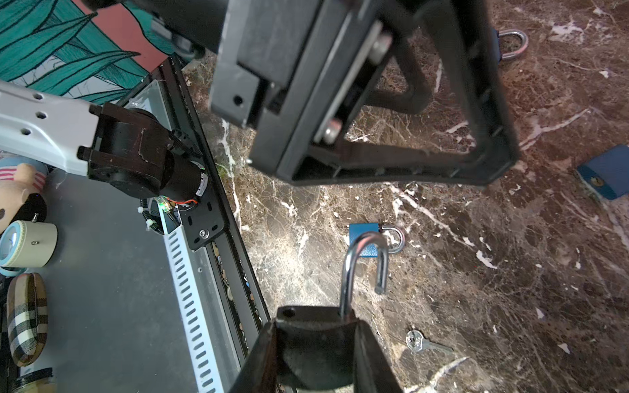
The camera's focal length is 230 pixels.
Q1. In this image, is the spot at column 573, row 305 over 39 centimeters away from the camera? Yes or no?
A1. no

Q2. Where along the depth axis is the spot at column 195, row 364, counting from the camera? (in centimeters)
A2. 30.0 centimeters

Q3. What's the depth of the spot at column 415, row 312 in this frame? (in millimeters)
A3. 239 millimeters

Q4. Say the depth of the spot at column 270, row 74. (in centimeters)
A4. 6.5 centimeters

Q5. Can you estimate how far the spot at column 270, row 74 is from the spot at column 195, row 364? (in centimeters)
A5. 37.3 centimeters

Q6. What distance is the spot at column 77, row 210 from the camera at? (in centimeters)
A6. 46.5 centimeters

